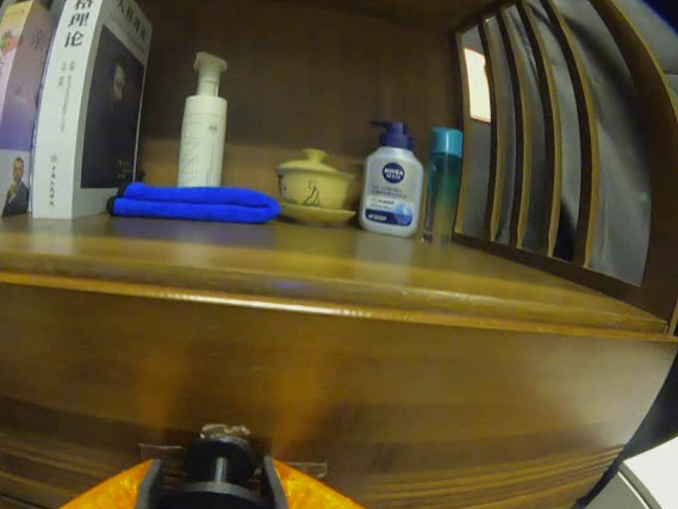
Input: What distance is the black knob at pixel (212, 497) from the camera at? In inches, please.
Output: 3.6 inches
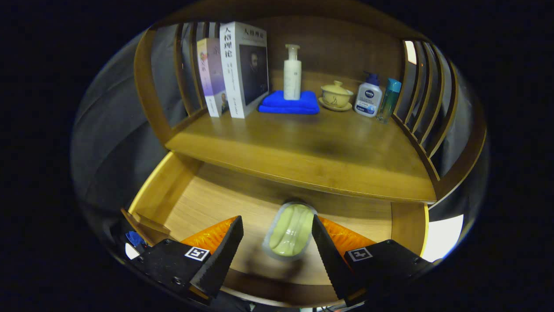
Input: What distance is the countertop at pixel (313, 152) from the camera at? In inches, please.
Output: 8.5 inches
